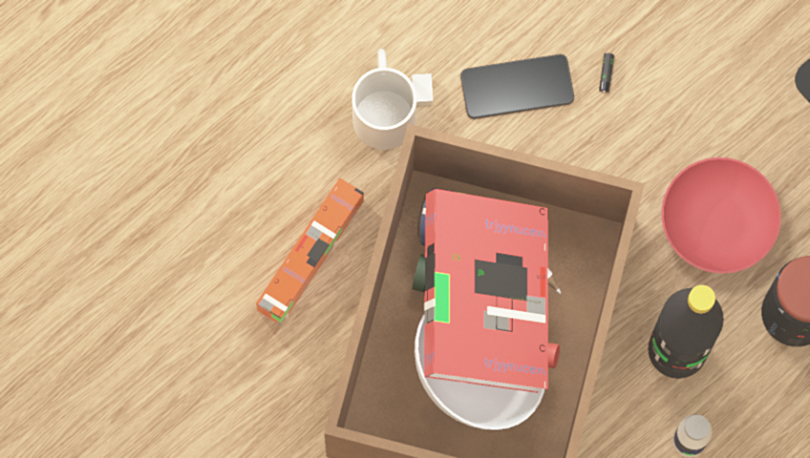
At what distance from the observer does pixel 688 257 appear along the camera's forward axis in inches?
153.55

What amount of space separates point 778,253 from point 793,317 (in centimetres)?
17.8

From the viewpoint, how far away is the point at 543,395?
3878mm

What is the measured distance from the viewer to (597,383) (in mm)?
3885

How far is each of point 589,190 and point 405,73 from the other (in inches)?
12.52

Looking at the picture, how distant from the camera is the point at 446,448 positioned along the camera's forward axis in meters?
3.860

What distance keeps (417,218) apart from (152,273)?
1.133 ft

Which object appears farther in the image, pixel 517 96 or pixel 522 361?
pixel 517 96

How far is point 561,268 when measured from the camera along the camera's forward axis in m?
3.917

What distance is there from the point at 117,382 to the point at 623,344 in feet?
2.101

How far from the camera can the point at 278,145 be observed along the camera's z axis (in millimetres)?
3956

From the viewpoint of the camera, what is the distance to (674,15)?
157.58 inches

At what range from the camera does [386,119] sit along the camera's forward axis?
3.961 m

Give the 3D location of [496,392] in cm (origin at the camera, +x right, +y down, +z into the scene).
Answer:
(11.2, 20.1, 377.9)

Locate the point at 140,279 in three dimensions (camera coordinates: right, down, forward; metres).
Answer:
(-0.336, 0.064, 3.912)
